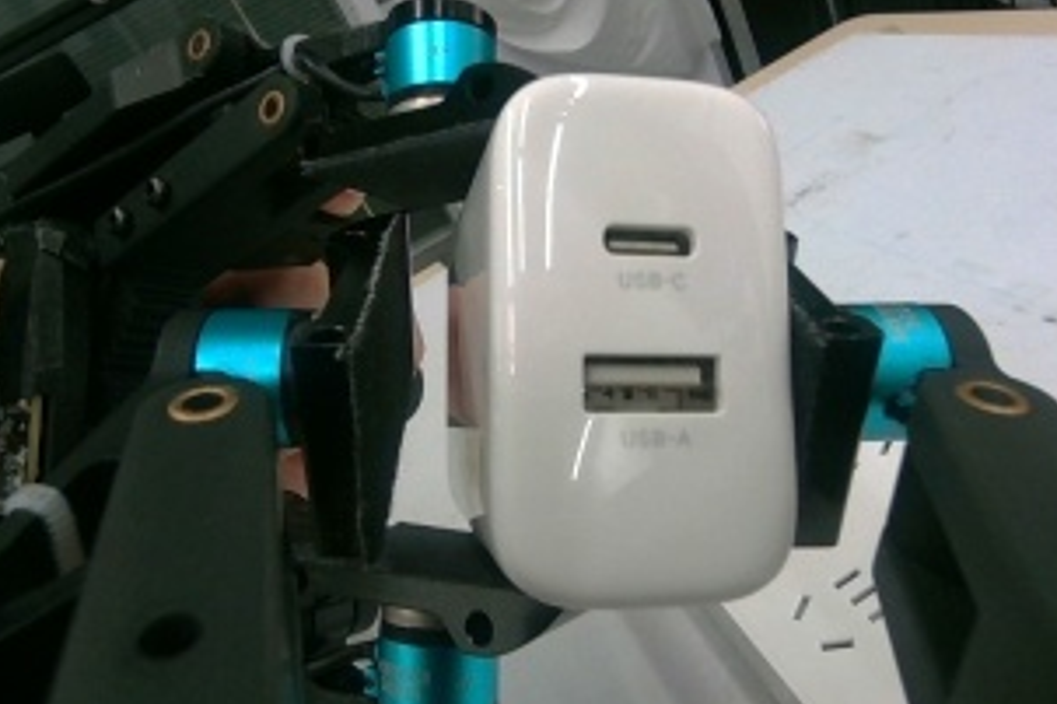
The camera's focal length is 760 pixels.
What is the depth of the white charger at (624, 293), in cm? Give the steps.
Actual size ≈ 5.0 cm
Edges: (624, 78), (624, 604)
Size in pixels = 604 - 78 = 526 px
Distance from the camera = focal length × actual size / size in pixels = 760 × 5.0 / 526 = 7.2 cm
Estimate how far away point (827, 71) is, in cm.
57.4
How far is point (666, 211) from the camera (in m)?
0.07
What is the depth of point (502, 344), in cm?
7.1
